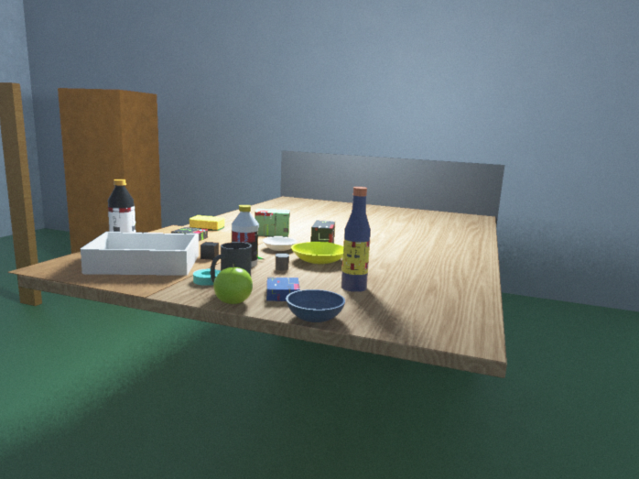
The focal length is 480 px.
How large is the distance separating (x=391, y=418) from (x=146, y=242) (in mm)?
1182

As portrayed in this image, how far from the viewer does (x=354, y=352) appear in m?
2.436

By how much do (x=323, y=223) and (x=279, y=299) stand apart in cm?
47.9

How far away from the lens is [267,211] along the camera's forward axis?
62.67 inches

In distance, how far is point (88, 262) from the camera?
1113mm

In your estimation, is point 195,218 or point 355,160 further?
point 355,160

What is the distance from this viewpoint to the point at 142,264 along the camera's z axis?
1126mm

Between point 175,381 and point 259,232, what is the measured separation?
3.018 feet

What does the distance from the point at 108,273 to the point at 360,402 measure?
48.78 inches

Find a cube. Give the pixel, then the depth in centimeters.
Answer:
(209, 250), 127.4 centimeters

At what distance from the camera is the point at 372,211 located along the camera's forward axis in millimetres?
2171

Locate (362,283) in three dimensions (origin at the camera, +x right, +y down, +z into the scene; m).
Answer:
(0.098, 0.099, 1.085)

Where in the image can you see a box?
[281, 288]

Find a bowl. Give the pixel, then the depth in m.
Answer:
(279, 242), 1.462 m

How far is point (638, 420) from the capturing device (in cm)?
193.9

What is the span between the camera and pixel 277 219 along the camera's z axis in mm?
1576

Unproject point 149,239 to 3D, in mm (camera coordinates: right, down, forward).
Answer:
(-452, 0, 1289)

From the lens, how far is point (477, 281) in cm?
119.9

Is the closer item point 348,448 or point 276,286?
point 276,286

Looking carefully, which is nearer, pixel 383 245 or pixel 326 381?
pixel 383 245
